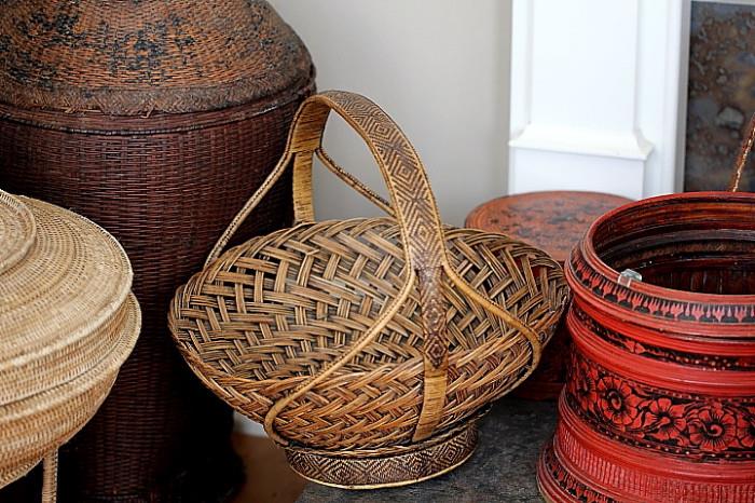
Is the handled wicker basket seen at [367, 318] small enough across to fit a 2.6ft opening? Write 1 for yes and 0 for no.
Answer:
1
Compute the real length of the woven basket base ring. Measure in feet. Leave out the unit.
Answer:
0.6
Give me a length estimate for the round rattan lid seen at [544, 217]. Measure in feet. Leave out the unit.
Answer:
0.7
